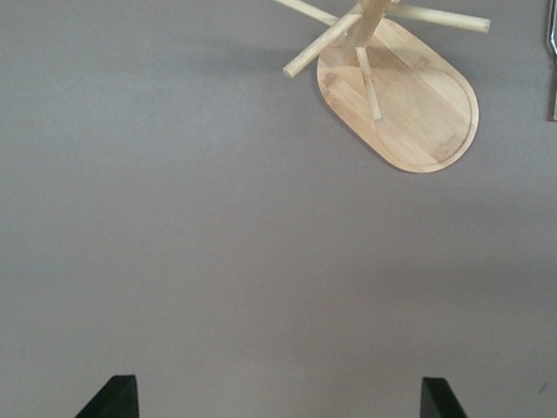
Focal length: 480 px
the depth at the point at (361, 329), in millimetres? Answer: 639
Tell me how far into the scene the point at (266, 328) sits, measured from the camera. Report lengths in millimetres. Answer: 648
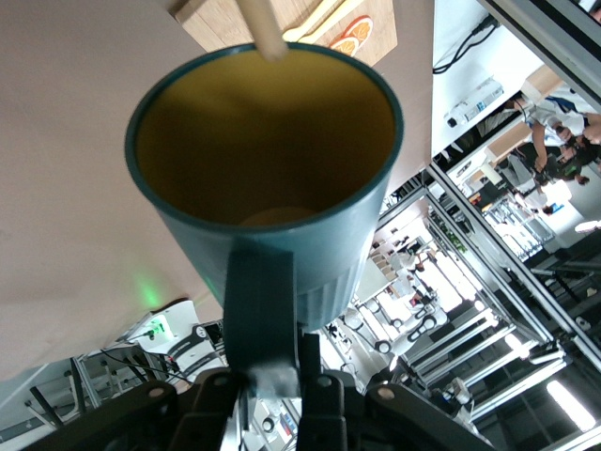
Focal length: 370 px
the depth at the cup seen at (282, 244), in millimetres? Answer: 97
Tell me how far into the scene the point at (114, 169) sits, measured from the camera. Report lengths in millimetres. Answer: 495
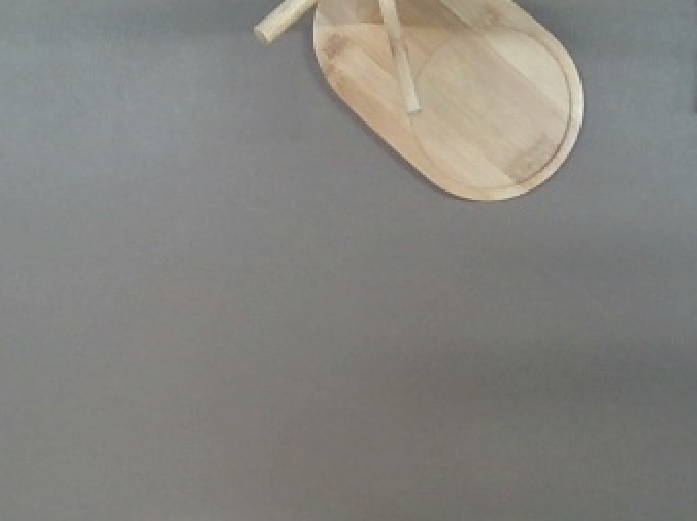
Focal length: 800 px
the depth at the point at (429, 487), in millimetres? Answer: 650
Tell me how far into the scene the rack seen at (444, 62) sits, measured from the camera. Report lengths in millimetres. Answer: 603
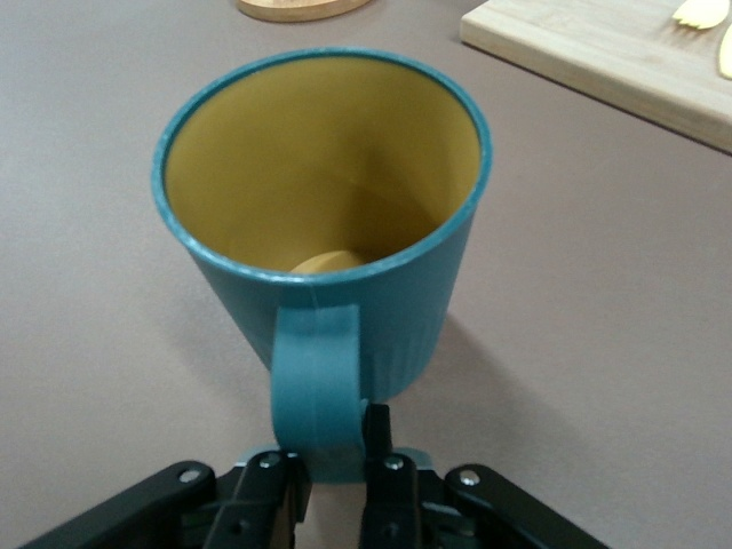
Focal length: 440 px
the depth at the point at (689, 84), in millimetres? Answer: 243
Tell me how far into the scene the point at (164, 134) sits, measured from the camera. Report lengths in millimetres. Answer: 121
